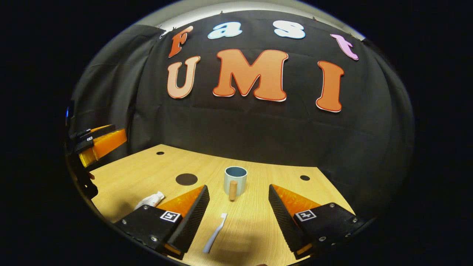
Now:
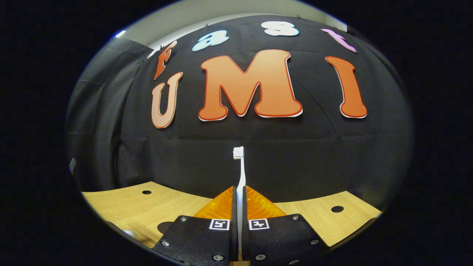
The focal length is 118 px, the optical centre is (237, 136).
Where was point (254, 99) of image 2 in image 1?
[254, 86]
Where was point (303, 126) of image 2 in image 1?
[285, 108]
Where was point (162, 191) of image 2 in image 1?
[173, 151]
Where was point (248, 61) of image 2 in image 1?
[254, 56]
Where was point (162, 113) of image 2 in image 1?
[179, 86]
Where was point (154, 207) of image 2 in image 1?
[170, 164]
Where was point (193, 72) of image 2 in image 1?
[209, 57]
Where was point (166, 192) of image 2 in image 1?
[176, 151]
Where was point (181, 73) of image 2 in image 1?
[198, 57]
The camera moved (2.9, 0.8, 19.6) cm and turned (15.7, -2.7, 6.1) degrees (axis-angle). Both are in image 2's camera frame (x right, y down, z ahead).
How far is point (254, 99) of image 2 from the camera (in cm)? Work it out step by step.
Same point in image 1: (254, 86)
Lens distortion: too large to triangulate
Depth: about 37.6 cm
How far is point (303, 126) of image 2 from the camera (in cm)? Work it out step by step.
Same point in image 1: (285, 108)
Lens distortion: too large to triangulate
Depth: about 33.9 cm
